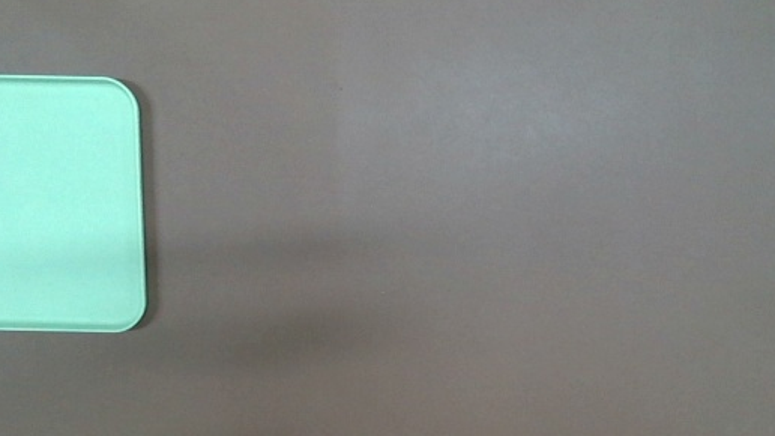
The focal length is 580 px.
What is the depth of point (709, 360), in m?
0.630
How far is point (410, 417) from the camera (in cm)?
64.0
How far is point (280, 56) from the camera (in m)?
0.588
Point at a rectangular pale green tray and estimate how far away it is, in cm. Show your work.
Pixel: (33, 244)
Endpoints: (33, 77), (33, 328)
Apparent span = 328 - 77 = 251 px
Physical span ≈ 26.5 cm
Depth = focal length × physical span / apparent span = 580 × 26.5 / 251 = 61.2 cm
